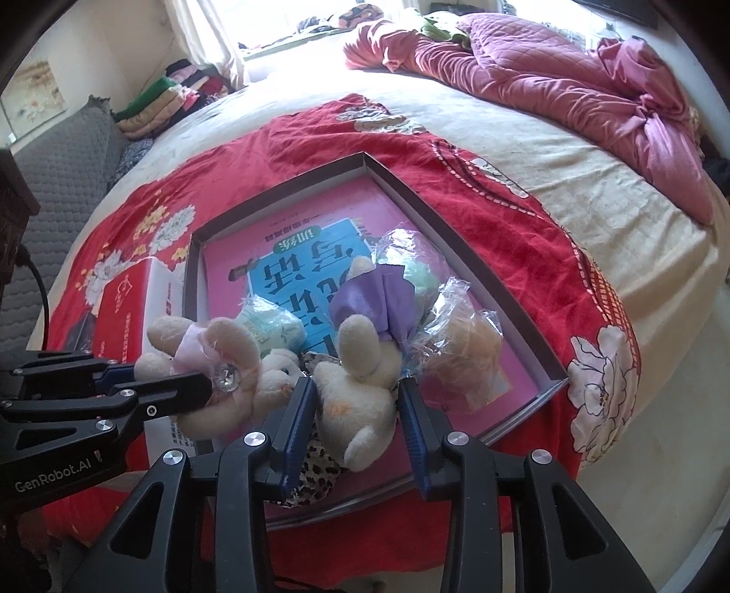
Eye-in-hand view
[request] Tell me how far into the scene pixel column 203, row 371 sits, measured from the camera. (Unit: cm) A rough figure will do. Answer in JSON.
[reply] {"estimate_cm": 13}
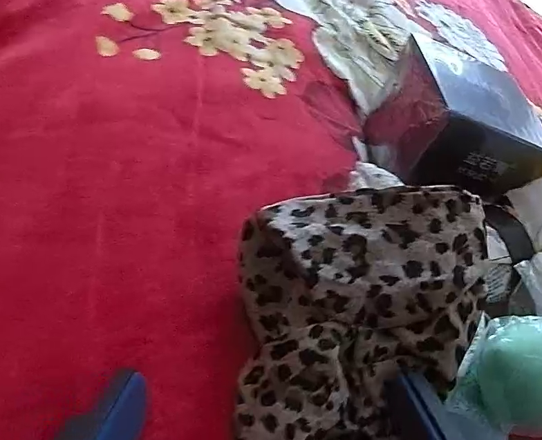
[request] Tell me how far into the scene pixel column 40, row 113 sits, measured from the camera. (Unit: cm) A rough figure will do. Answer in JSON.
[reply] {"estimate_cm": 15}
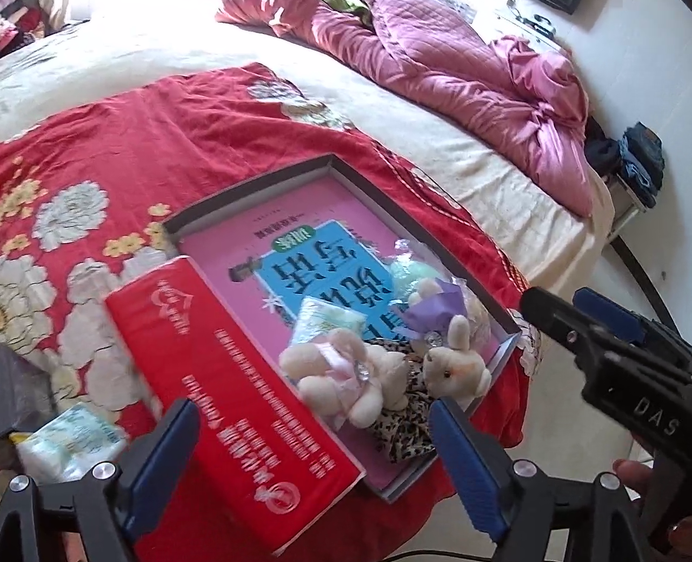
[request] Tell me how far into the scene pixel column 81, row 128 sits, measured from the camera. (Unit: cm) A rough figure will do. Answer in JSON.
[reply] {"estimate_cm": 36}
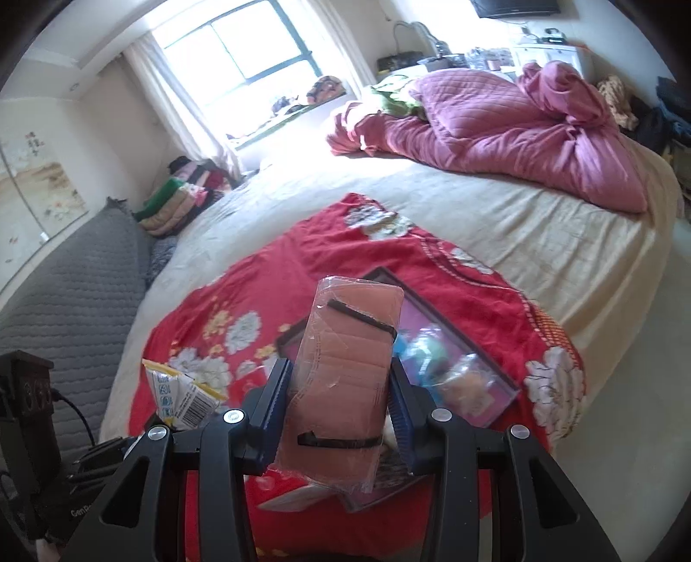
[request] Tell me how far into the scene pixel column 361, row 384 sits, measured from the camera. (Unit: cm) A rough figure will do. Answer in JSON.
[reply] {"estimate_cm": 10}
